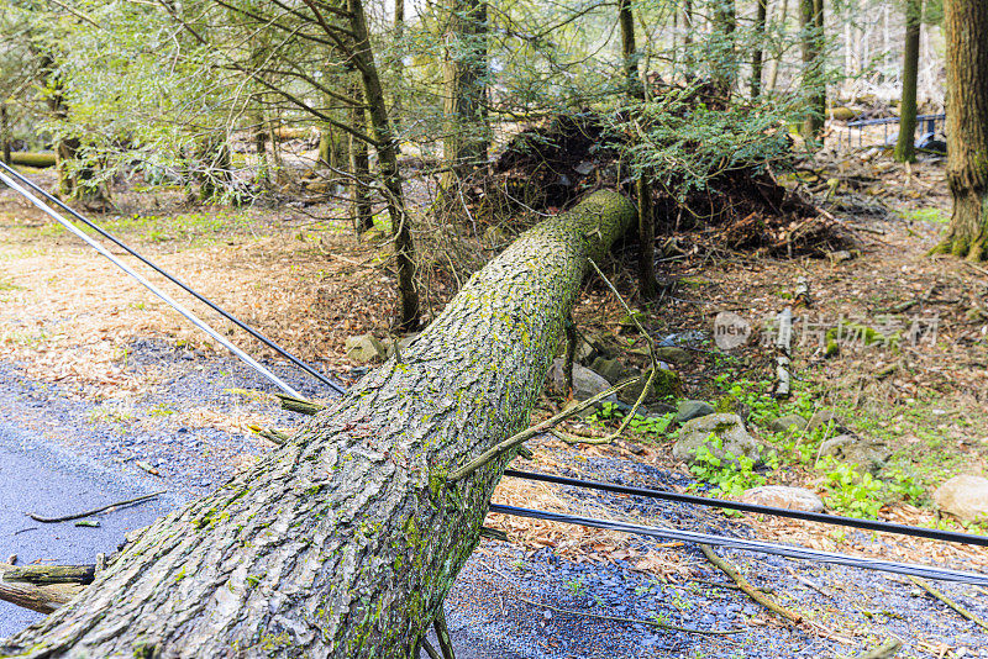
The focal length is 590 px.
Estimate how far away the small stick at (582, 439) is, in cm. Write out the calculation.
Endpoints: (551, 434), (616, 437)
Physical size ≈ 23.0 cm
Apparent size = √((616 - 551)² + (437 - 434)²) = 65 px
Depth = focal length × physical size / apparent size = 590 × 23.0 / 65 = 208.8 cm
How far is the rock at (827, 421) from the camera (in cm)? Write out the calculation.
Endpoints: (806, 429), (845, 429)
Physical size ≈ 34.4 cm
Apparent size = 845 - 806 = 39 px
Depth = focal length × physical size / apparent size = 590 × 34.4 / 39 = 520.4 cm
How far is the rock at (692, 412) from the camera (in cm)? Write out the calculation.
Endpoints: (675, 420), (713, 407)
Physical size ≈ 36.3 cm
Apparent size = √((713 - 675)² + (420 - 407)²) = 40 px
Depth = focal length × physical size / apparent size = 590 × 36.3 / 40 = 535.4 cm
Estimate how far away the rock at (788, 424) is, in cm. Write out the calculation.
Endpoints: (769, 425), (806, 421)
Physical size ≈ 33.6 cm
Apparent size = √((806 - 769)² + (425 - 421)²) = 37 px
Depth = focal length × physical size / apparent size = 590 × 33.6 / 37 = 535.8 cm
